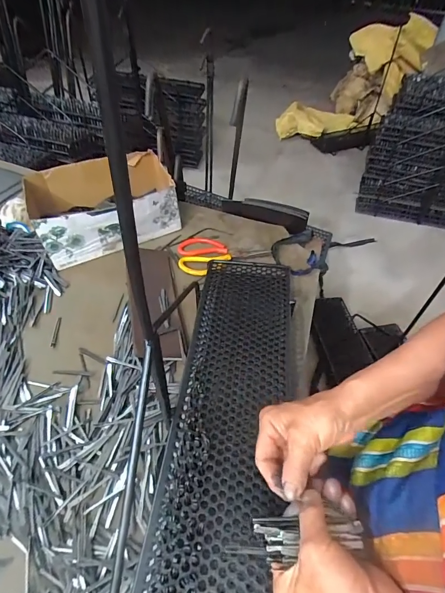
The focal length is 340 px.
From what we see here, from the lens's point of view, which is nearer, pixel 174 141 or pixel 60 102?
pixel 60 102

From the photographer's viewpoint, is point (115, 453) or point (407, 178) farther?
point (407, 178)

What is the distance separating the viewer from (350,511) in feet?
1.036

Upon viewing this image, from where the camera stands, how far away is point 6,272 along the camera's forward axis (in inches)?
26.79

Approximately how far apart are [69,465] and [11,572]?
11.2cm

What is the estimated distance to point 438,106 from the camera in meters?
1.330

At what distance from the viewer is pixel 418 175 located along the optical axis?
146.0cm

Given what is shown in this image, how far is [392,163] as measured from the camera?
147.2 centimetres

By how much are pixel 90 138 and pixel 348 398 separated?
4.591ft

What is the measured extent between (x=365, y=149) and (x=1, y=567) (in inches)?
89.78

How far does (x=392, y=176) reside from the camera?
150.7 centimetres

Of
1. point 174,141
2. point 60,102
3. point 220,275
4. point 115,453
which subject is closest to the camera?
point 115,453

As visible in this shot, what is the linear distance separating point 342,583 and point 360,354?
976 millimetres

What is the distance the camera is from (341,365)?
1143 mm

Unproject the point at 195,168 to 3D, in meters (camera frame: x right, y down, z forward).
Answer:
(-0.166, -0.785, 2.104)

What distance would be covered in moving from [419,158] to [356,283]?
57.4 cm

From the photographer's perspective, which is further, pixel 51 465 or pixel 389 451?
pixel 51 465

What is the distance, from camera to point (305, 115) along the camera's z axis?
80.76 inches

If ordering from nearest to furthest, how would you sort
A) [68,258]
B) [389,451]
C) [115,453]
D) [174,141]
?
[389,451] → [115,453] → [68,258] → [174,141]

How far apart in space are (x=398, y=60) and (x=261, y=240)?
153.1 cm

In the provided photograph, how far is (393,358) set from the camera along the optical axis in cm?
35.5

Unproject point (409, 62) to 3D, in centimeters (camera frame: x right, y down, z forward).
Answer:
(93.5, -117.5, 171.9)

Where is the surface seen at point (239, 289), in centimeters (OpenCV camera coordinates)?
(2.8, -1.2, 57.6)
